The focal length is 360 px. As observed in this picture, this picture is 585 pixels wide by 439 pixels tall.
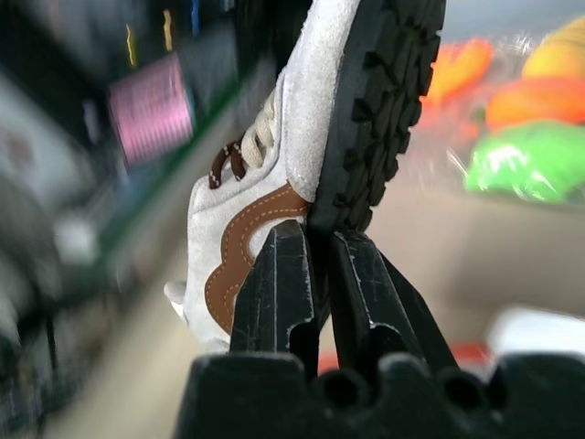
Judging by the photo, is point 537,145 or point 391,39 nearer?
point 391,39

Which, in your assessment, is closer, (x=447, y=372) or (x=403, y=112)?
(x=447, y=372)

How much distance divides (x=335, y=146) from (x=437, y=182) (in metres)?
0.302

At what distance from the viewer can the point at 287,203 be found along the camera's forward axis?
0.108 m

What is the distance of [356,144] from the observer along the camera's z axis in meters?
0.096

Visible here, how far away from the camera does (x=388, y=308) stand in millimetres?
67

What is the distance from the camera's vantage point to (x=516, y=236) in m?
0.300

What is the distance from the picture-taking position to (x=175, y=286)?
0.155m

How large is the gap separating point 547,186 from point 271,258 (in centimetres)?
29.6

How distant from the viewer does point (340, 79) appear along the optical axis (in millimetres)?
94

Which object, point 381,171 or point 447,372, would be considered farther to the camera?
point 381,171

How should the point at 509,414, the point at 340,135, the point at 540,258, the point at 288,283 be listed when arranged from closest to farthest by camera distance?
the point at 509,414, the point at 288,283, the point at 340,135, the point at 540,258

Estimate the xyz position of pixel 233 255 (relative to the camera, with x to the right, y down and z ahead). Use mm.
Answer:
(-19, 13, 121)

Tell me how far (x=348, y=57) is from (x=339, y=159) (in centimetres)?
2.6

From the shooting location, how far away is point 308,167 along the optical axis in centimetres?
10.2

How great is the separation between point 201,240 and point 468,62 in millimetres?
412

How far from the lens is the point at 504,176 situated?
0.309m

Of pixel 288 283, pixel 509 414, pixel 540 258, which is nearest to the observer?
pixel 509 414

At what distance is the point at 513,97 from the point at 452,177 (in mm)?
95

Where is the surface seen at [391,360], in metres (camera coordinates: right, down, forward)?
(0.017, 0.024, 0.061)

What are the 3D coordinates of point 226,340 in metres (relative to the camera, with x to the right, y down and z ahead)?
(-0.022, 0.044, 0.127)

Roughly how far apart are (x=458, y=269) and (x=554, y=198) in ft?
0.304

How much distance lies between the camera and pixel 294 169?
10.3cm
